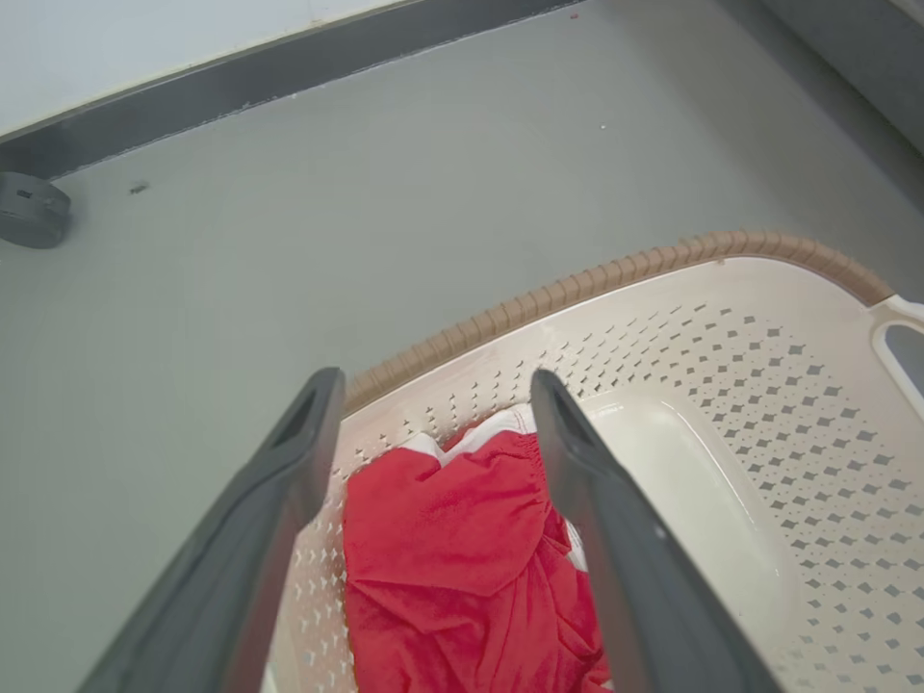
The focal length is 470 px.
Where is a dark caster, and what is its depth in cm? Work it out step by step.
Position in the image: (22, 207)
Opposite edges: (13, 242), (40, 179)
Span in pixels = sqrt((40 - 13)^2 + (242 - 179)^2) = 69 px
True span ≈ 6.0 cm
Depth = focal length * true span / span in pixels = 470 * 6.0 / 69 = 40.9 cm
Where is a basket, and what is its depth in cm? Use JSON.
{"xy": [778, 385], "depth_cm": 25.1}
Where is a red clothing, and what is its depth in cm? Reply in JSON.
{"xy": [449, 558], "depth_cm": 24.6}
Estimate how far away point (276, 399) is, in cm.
36.5
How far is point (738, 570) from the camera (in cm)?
29.7
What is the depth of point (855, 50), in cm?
36.7
